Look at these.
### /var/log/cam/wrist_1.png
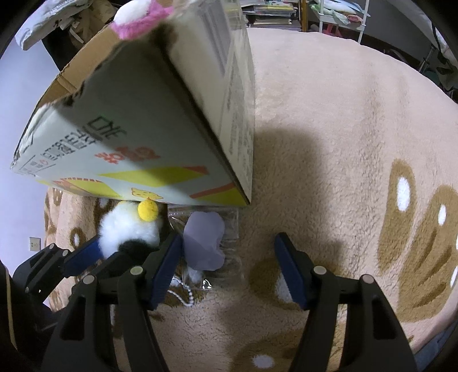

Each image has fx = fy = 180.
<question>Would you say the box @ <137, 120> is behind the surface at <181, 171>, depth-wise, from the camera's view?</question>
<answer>Nope.</answer>
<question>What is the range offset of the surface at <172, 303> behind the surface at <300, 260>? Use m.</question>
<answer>Approx. 0.038 metres.</answer>
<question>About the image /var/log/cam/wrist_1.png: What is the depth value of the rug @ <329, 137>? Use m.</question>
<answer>Approx. 0.121 metres.</answer>
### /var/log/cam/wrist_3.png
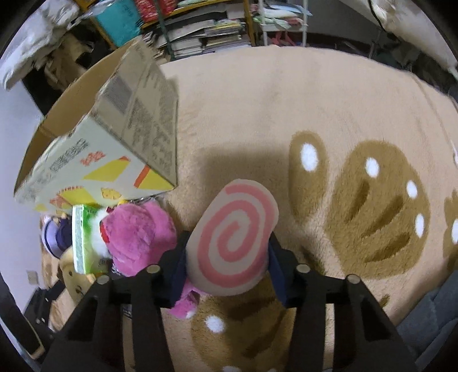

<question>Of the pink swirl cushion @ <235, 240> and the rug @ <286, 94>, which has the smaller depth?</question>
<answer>The pink swirl cushion.</answer>
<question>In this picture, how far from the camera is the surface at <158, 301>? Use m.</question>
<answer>Approx. 0.061 metres.</answer>
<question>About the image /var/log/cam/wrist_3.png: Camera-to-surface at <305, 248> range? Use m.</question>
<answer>Approx. 0.140 metres.</answer>
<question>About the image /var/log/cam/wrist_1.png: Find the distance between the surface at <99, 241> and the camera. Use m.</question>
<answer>Approx. 0.111 metres.</answer>
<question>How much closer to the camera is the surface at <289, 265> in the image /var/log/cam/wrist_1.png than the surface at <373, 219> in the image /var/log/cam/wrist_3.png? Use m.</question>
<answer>0.041 metres.</answer>
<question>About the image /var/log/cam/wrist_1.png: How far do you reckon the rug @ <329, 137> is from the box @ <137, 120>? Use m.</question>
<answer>Approx. 0.137 metres.</answer>
